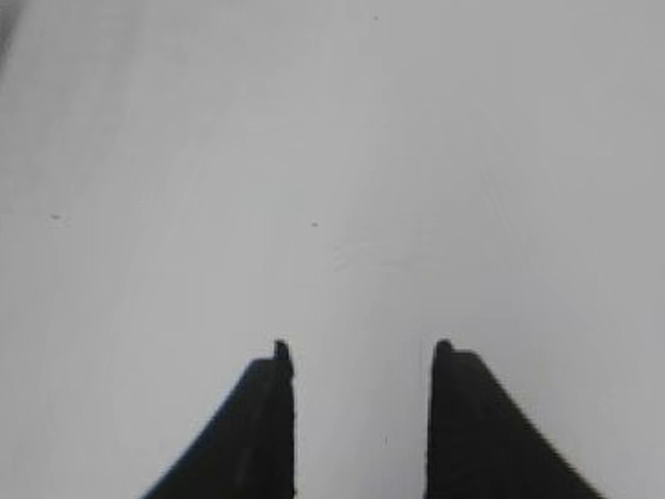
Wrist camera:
Of point (70, 357) and point (609, 8), which has the smaller depth? Use a full sentence. Answer: Comparing point (70, 357) and point (609, 8), the smaller distance from the camera belongs to point (70, 357).
Does point (455, 44) appear deeper in the image than point (570, 370)? Answer: yes
Estimate depth: point (333, 253). Use inches. Roughly is fine. Use a full sentence. Answer: The distance between the lens and point (333, 253) is 16 inches.
checking depth order, point (422, 490) or point (326, 108) nearer the camera? Use a full sentence. Answer: Point (422, 490) and point (326, 108) differ in depth, and the closer of them is point (422, 490).
Taking depth into account, what's the distance between point (570, 370) and point (333, 253), in inches? Roughly is fine. Use a full sentence. Answer: The direct distance between point (570, 370) and point (333, 253) works out to 4 inches.
Not the pixel distance, the real one: how far is point (326, 108) from point (455, 44), in inches? Roughly is fine. Use a full sentence. Answer: The distance separating point (326, 108) and point (455, 44) is roughly 3 inches.
